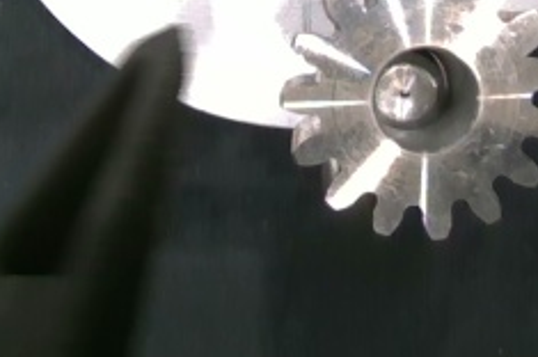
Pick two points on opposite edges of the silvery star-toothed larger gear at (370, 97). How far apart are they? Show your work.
Actual span: about 3.8 cm
Edges: (282, 97), (532, 97)
Span in pixels = 532 - 282 = 250 px
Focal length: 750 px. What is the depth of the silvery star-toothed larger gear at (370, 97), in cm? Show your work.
Distance = focal length * actual span / span in pixels = 750 * 3.8 / 250 = 11.4 cm
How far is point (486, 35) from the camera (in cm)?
11.1
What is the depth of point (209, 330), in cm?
18.9
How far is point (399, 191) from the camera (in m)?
0.115
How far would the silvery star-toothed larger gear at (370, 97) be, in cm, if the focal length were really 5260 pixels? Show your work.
Distance = focal length * actual span / span in pixels = 5260 * 3.8 / 250 = 80.0 cm
